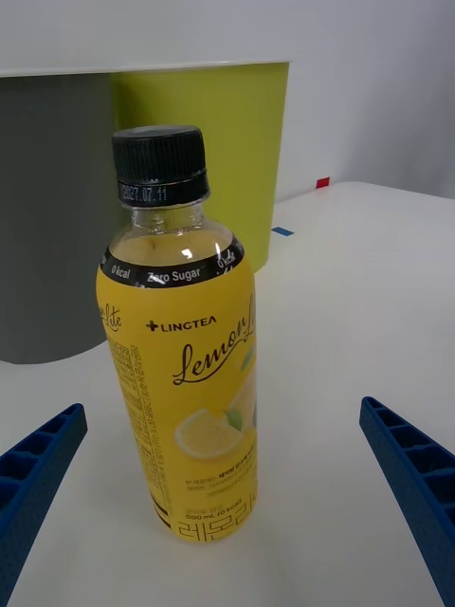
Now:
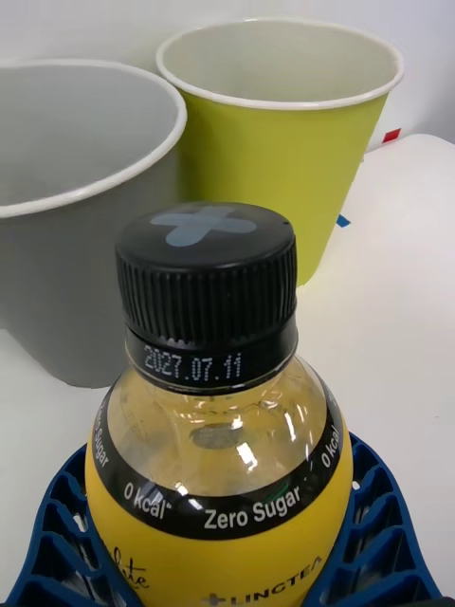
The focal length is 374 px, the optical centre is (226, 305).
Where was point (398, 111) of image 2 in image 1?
[322, 159]
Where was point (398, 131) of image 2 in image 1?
[328, 179]
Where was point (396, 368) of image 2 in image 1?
[348, 317]
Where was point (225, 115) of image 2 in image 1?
[147, 81]
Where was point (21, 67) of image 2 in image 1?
out of view
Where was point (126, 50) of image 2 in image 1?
hidden
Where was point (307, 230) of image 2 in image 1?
[241, 204]
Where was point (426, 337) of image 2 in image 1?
[373, 294]
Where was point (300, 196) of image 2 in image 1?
[225, 161]
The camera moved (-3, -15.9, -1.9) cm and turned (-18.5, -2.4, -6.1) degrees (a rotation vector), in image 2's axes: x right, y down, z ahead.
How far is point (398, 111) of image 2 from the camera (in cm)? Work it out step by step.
Match in image 1: (322, 159)
Lens distortion: small
With the camera's turn undone = (322, 159) rotated by (18.5, 2.4, 6.1) degrees = (387, 6)
Parallax in y = 6 − 111 = -105 px
Pixels from centre = 6 − 305 = -299 px
Depth = (focal length × move down − pixels from centre × move ahead) ÷ parallax = (374 × (-15.9) − (-299) × (-1.9)) ÷ (-105) = (-5946.6 − 568.1) ÷ (-105) = -6514.7 ÷ (-105) = 62.0 cm
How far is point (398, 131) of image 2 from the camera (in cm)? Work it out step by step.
Match in image 1: (328, 179)
Lens distortion: small
With the camera's turn undone = (328, 179) rotated by (18.5, 2.4, 6.1) degrees = (388, 35)
Parallax in y = 35 − 131 = -96 px
Pixels from centre = 35 − 305 = -270 px
Depth = (focal length × move down − pixels from centre × move ahead) ÷ parallax = (374 × (-15.9) − (-270) × (-1.9)) ÷ (-96) = (-5946.6 − 513) ÷ (-96) = -6459.6 ÷ (-96) = 67.3 cm
